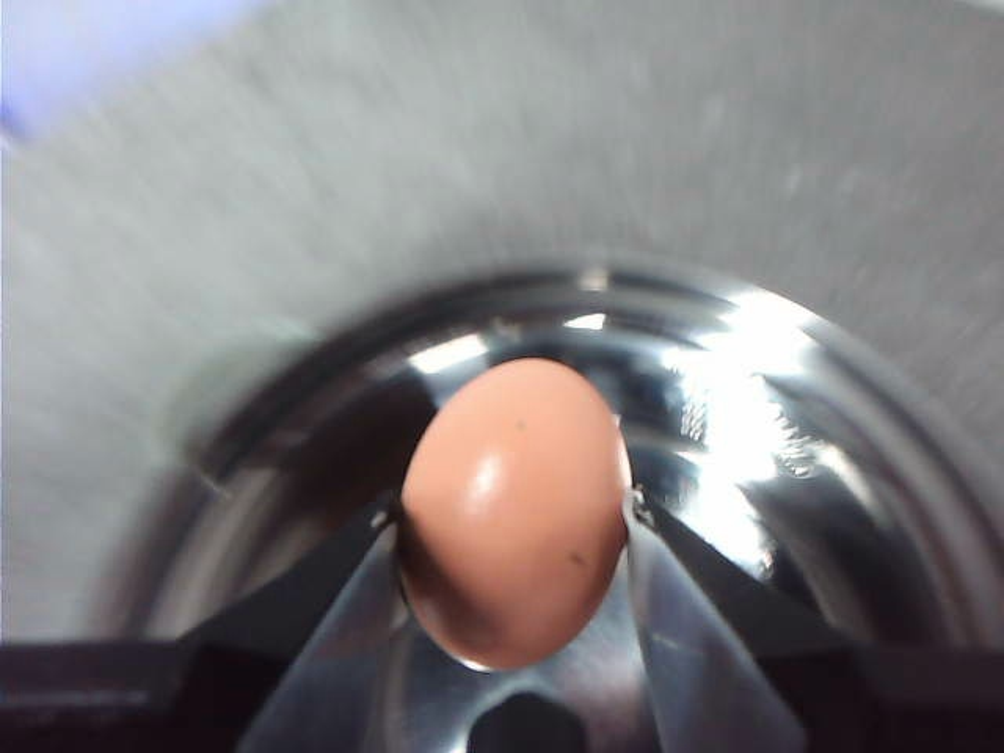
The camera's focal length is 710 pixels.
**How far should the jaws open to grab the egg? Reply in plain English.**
roughly 0.040 m

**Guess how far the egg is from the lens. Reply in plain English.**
It's about 0.113 m away.

